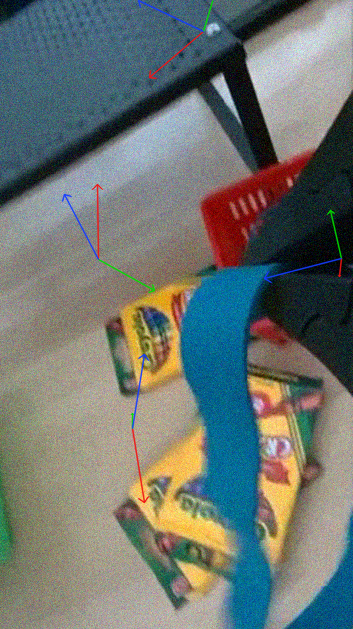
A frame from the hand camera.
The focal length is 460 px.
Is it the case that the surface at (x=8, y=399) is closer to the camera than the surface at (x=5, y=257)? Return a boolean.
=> True
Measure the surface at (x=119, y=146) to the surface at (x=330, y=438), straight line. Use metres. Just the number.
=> 0.361
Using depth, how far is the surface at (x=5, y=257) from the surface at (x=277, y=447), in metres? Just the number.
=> 0.345
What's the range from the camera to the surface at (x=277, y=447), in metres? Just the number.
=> 0.262
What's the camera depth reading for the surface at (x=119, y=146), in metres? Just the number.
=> 0.488
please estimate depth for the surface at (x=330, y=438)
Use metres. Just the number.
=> 0.276
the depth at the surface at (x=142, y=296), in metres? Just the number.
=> 0.382
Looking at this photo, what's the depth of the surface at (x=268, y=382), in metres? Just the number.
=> 0.284
